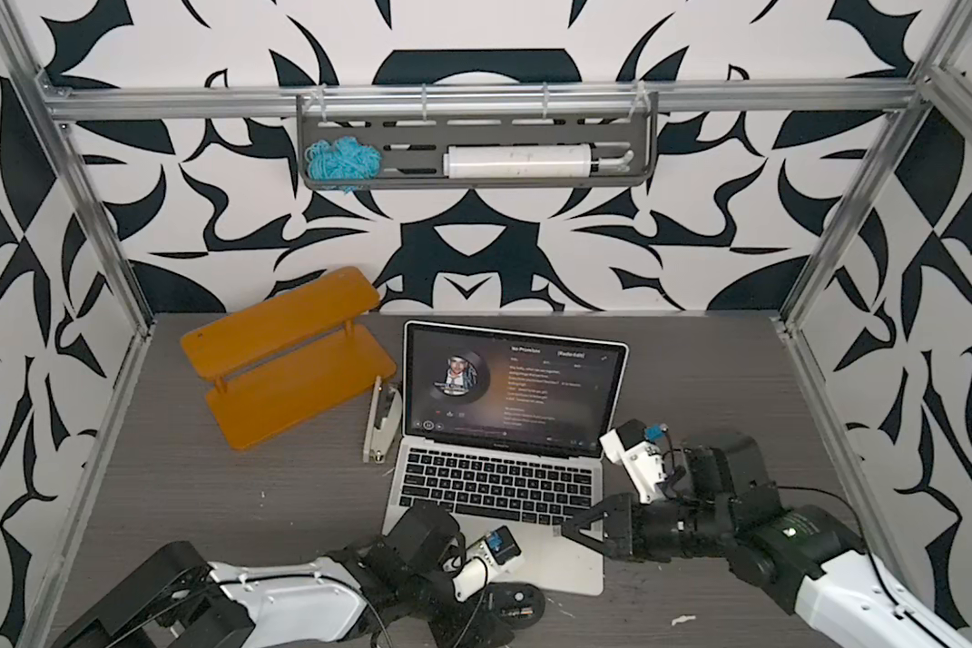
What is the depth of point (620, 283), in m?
1.216
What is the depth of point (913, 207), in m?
0.966
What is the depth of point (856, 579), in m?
0.528
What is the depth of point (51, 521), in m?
1.013
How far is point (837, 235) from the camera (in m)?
1.104
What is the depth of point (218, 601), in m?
0.498
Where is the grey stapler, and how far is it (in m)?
(386, 403), 1.076 m
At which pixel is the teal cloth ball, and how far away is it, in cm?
(348, 163), 92.1 cm
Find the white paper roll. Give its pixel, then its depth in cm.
(554, 165), 91.5 cm
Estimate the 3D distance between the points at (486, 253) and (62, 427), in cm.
71.8
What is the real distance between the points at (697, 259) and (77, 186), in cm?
99.3
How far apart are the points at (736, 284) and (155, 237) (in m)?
0.997
